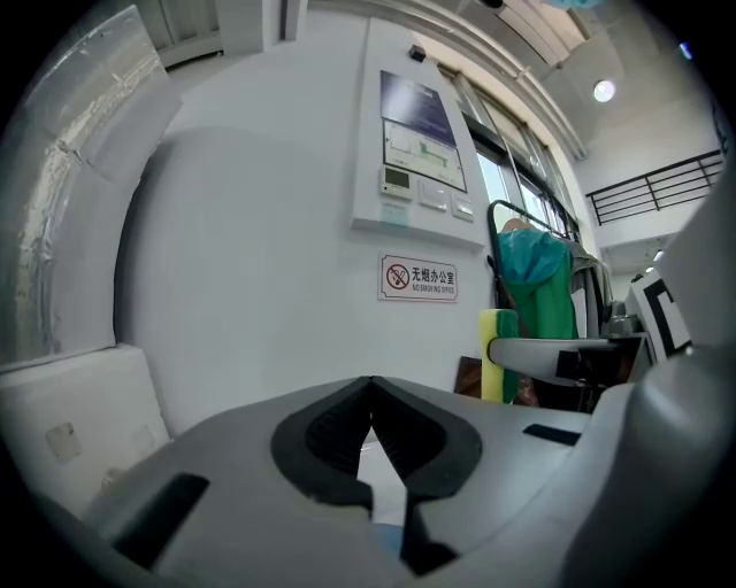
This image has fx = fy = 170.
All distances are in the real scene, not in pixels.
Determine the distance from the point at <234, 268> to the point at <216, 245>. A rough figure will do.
Straight line: 7 cm.
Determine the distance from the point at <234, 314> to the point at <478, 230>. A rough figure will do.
Straight line: 71 cm.
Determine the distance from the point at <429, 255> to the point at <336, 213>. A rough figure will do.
Straight line: 28 cm.
